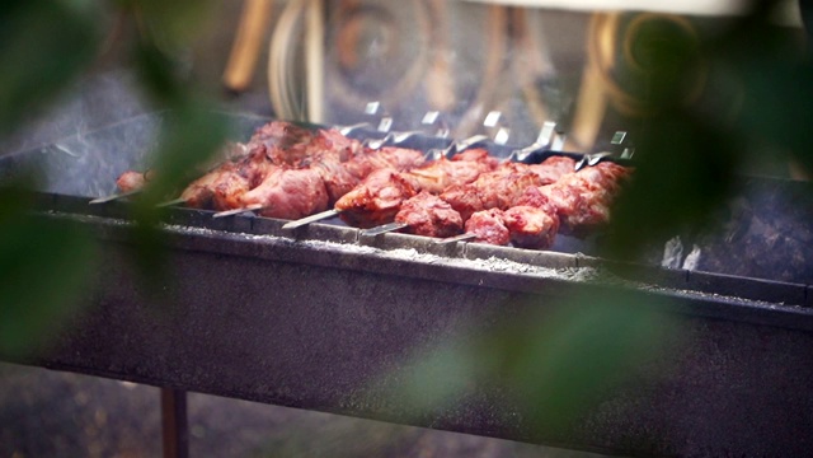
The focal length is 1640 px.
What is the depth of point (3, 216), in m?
0.40
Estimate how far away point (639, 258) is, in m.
0.39
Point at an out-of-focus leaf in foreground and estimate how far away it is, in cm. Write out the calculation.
Location: (543, 356)
Edges: (390, 395), (670, 328)
Span in the image = sqrt((670 - 390)^2 + (395 - 328)^2) = 288 px
Actual span: about 7.0 cm
Distance from the camera = focal length * actual span / span in the image = 1640 * 7.0 / 288 = 39.9 cm
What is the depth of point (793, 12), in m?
0.38
